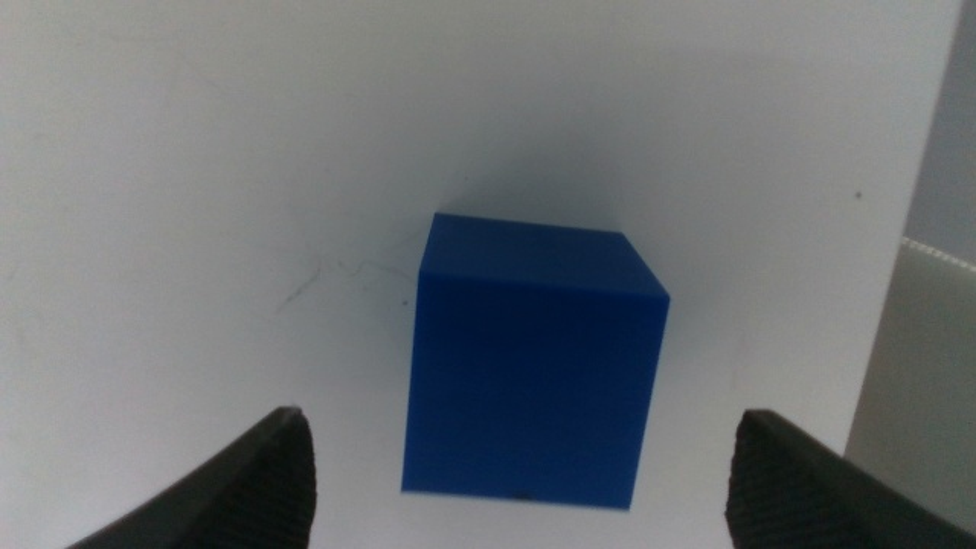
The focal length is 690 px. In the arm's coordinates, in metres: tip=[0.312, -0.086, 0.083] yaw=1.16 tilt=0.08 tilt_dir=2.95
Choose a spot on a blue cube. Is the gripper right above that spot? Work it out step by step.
Blue cube: at (532, 359)
Where the gripper would land: (523, 399)
Offset right in the image ≈ 0.002 m
Offset up in the image ≈ 0.008 m
Image right, in the arm's axes = (cos(yaw), sin(yaw)) = (cos(1.16), sin(1.16)) = (0.399, 0.917)
Image up, in the arm's axes = (-sin(yaw), cos(yaw)) = (-0.917, 0.399)
Move = offset right × image right + offset up × image up = 0.002 × (0.399, 0.917) + 0.008 × (-0.917, 0.399) = (-0.007, 0.005) m
New position = tip + move = (0.312, -0.086) + (-0.007, 0.005) = (0.305, -0.081) m
Length of the move = √((-0.007)² + 0.005²) = 0.009 m
Lined up (within 0.02 m)? 0.009 < 0.02, so yes
